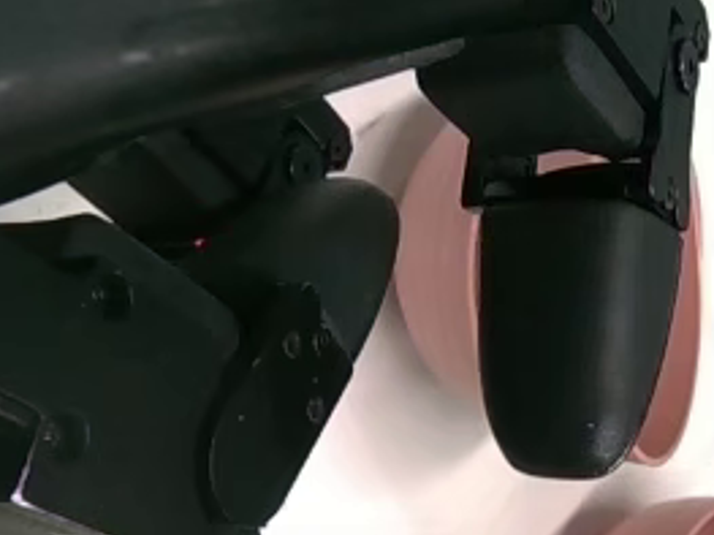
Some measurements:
> Is the spot at (598, 463) farther from the camera than the spot at (509, 501), or is it the other way around? Tell me briefly.
Probably the spot at (509, 501).
> Tell which is farther away: the spot at (267, 373) or the spot at (663, 177). Tell me briefly.
Looks like the spot at (663, 177).
> Which would the camera see as farther away: the spot at (134, 471) or the spot at (52, 23)? Tell me briefly.
Looks like the spot at (134, 471).
> Estimate the camera's range to the spot at (557, 137). (Unit: millimetres) Tell me briefly.
Close to 121 millimeters.
> Determine the distance from the spot at (134, 471) to the spot at (557, 137). (Unit: millimetres) Answer in a sentence.
My estimate is 58 millimeters.
> Please determine how far apart the spot at (663, 177) and the spot at (509, 501) are. (Unit: millimetres) Tell me briefly.
Around 284 millimeters.
> Length of the straight line joining the spot at (598, 463) and the spot at (267, 373)? (Unit: millimetres) Answer in a sentence.
They're about 50 millimeters apart.
